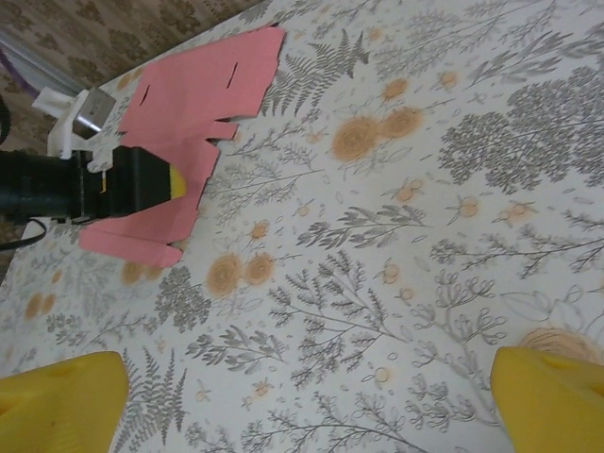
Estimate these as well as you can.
Between point [317, 183] and point [245, 271], how far is it? Measure in m. Number only. 0.102
What's the range from the camera to point [126, 162]? Measure in m. Number only. 0.327
Between point [228, 312] and point [2, 231], which is at greater depth? point [2, 231]
